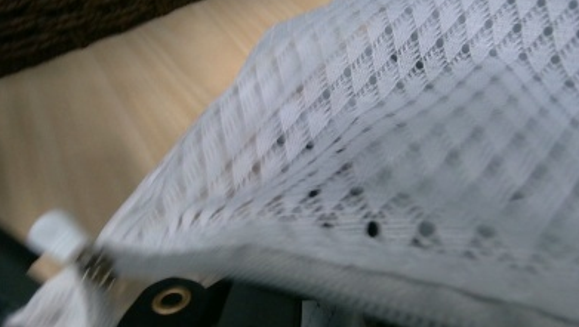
At what distance from the camera does the spot at pixel (x=196, y=77) appear? A rough figure will do.
approximately 18 centimeters

For this image, determine the depth of the spot at pixel (x=36, y=70). A rough figure will do.
approximately 19 centimeters

What distance is the spot at pixel (x=48, y=46) from the camera at? A rough figure will do.
approximately 19 centimeters

Guess how far the spot at pixel (x=31, y=107) is from the lens. A rough figure will do.
approximately 17 centimeters

I need the depth offset of the spot at pixel (x=48, y=40) relative to the spot at pixel (x=73, y=179), please. A rough figure will do.
approximately 4 centimeters

What's the camera depth reading for the spot at pixel (x=76, y=5)? A rough figure will do.
approximately 18 centimeters

Compute the norm of the vector from the spot at pixel (x=196, y=77) to the spot at pixel (x=48, y=40). A rough figure will do.
approximately 9 centimeters

